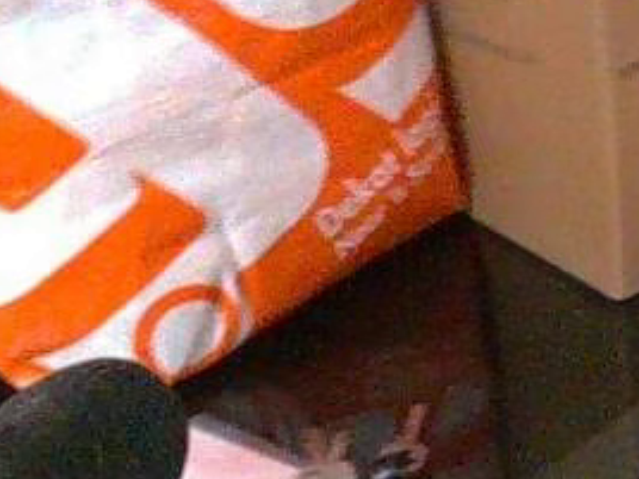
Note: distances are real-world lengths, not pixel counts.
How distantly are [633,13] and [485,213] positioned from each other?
185mm

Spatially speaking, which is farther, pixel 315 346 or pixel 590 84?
pixel 315 346

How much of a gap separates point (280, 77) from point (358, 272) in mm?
140

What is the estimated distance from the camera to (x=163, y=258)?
0.48m

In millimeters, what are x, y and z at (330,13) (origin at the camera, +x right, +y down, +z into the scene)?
(6, -108, 487)

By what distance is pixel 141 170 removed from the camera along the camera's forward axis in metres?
0.47

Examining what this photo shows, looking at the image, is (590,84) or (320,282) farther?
(320,282)

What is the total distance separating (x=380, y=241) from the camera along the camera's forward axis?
55.7 cm

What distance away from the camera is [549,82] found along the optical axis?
47.3 cm

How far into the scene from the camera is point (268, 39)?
474 millimetres

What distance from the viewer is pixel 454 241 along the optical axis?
0.58 m

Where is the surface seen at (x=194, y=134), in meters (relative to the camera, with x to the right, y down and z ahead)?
(-0.058, -0.048, 0.473)

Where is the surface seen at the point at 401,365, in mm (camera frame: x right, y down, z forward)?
(42, 65, 495)

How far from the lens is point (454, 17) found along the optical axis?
0.53 m

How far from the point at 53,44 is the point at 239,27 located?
0.08 metres

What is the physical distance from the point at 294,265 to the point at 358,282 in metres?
0.06

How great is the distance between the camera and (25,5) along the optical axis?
432mm

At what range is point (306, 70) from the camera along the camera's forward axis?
490 mm

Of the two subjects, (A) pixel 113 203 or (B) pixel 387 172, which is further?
(B) pixel 387 172

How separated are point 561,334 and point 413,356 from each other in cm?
7.6

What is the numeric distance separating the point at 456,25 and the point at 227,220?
0.533ft
